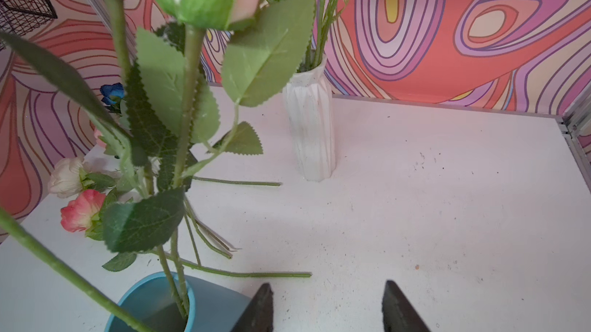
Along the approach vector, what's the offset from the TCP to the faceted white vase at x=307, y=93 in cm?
30.8
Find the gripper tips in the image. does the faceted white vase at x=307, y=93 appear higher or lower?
higher
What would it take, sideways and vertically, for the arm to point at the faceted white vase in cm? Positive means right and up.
(-3.1, 0.2)
